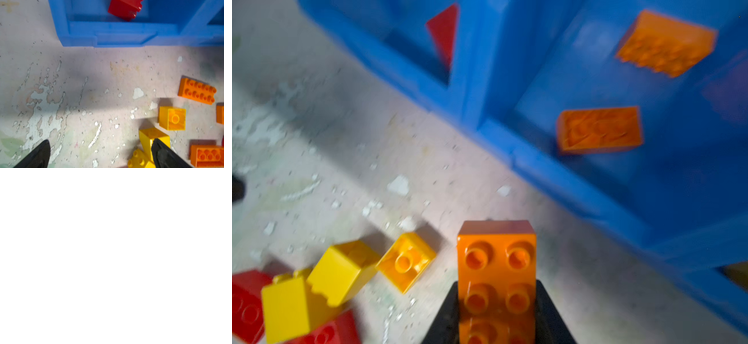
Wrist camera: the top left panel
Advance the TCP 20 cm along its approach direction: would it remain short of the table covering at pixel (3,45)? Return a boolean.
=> False
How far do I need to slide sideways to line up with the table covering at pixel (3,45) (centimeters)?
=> 13.7 cm left
